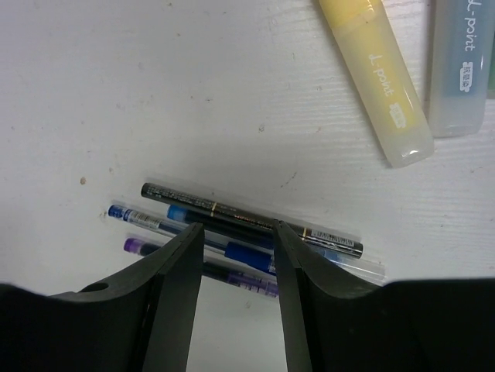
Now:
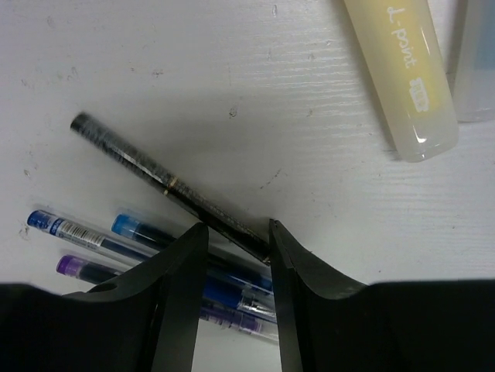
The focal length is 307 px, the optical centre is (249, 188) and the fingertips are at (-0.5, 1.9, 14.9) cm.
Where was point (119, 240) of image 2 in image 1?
[172, 222]
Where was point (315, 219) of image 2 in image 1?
[324, 214]
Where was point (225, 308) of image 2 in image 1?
[254, 276]
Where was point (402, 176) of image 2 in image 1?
[394, 180]
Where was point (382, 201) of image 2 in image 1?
[379, 200]
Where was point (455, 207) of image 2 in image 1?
[442, 208]
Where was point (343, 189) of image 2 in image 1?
[346, 190]
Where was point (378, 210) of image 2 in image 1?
[376, 208]
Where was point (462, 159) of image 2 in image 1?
[443, 167]
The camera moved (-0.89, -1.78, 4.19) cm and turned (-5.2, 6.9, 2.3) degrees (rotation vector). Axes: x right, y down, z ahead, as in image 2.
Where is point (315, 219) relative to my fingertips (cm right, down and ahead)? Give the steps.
Same point in image 1: (324, 214)
Lens distortion: small
With the camera's turn undone = (324, 214) rotated by (5.2, -6.9, -2.3) degrees = (286, 184)
Parallax in y = 184 - 219 = -35 px
Pixels from centre = 184 - 188 = -4 px
Depth = (focal length · move down - pixels from centre · move ahead) / parallax = (307 · (-1.78) - (-4) · 4.19) / (-35) = (-546.46 - (-16.76)) / (-35) = -529.7 / (-35) = 15.1 cm
Right of the camera = (x - centre x) · depth / focal length = (315 - 249) · 15.1 / 307 = 3.2 cm
Down from the camera = (y - centre y) · depth / focal length = (219 - 188) · 15.1 / 307 = 1.5 cm
From the fingertips = (right, down, depth) - fingertips = (3.2, 1.5, 15.1) - (-0.5, 1.9, 14.9) = (3.7, -0.4, 0.2) cm
Would the fingertips close on that exact spot? maybe
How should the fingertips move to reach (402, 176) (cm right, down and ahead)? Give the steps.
Same point in image 1: (394, 180)
Lens distortion: small
With the camera's turn undone = (394, 180) rotated by (5.2, -6.9, -2.3) degrees = (351, 148)
Parallax in x = 351 - 402 = -51 px
Pixels from centre = 351 - 249 = 102 px
Depth = (focal length · move right - pixels from centre · move ahead) / parallax = (307 · (-0.89) - 102 · 4.19) / (-51) = (-273.23 - 427.38) / (-51) = -700.61 / (-51) = 13.7 cm
Right of the camera = (x - centre x) · depth / focal length = (402 - 249) · 13.7 / 307 = 6.8 cm
Down from the camera = (y - centre y) · depth / focal length = (176 - 188) · 13.7 / 307 = -0.5 cm
From the fingertips = (right, down, depth) - fingertips = (6.8, -0.5, 13.7) - (-0.5, 1.9, 14.9) = (7.3, -2.4, -1.2) cm
Would the fingertips close on that exact spot? no
